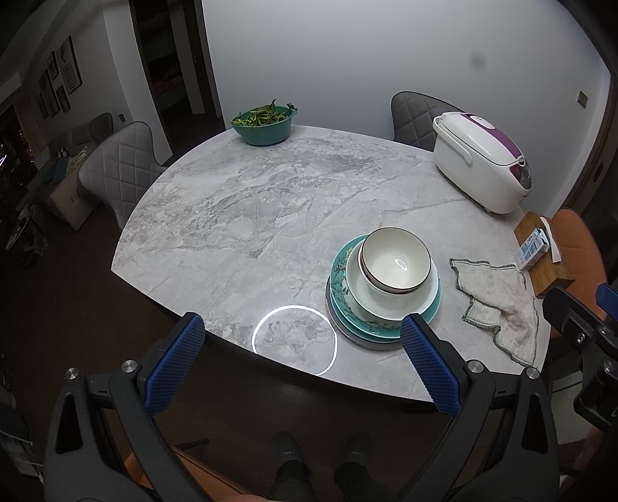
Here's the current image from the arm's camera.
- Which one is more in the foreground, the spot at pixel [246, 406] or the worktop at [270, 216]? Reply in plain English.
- Between the spot at pixel [246, 406] and the worktop at [270, 216], the lens is nearest to the worktop at [270, 216].
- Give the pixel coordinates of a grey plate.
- [340, 331]
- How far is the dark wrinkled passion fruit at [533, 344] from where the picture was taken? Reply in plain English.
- The camera can't see the dark wrinkled passion fruit from here.
